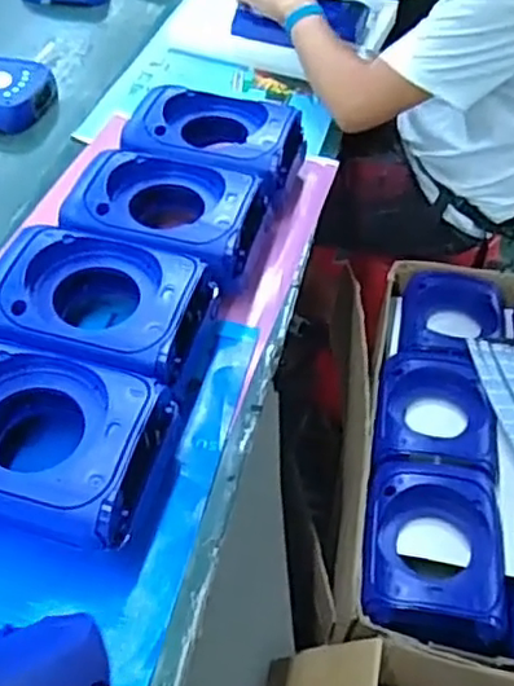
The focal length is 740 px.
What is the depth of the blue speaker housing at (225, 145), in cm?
102.4
